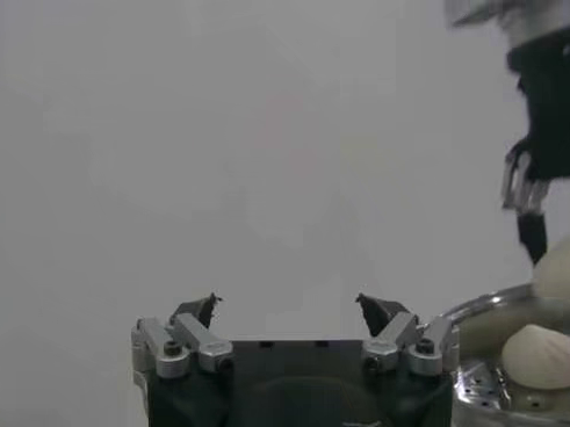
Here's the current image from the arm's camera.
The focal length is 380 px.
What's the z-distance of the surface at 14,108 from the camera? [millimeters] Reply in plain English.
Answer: In camera coordinates, the surface at 14,108 has a depth of 570 millimeters.
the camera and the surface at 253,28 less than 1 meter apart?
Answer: Yes
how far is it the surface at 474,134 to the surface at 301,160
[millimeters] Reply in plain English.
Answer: The estimated distance from the surface at 301,160 to the surface at 474,134 is 301 millimeters.
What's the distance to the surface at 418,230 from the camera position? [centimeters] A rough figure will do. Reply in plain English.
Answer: The camera is separated from the surface at 418,230 by 65 centimeters.
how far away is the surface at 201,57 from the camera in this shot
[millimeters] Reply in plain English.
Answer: Seen from the camera, the surface at 201,57 lies at a depth of 606 millimeters.
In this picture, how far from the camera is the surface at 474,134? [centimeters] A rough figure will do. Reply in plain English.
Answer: From the lens, the surface at 474,134 is about 66 centimeters away.
